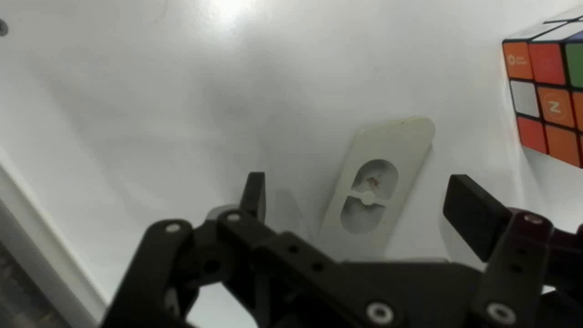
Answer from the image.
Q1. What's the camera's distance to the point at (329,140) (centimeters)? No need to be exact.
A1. 17 centimeters

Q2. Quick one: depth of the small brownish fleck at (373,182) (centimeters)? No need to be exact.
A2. 18 centimeters

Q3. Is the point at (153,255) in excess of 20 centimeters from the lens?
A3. No

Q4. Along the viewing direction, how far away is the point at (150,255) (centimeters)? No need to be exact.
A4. 9 centimeters

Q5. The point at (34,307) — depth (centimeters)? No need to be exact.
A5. 18 centimeters

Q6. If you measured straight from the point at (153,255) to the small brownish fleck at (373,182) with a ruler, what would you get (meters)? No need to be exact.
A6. 0.12 meters

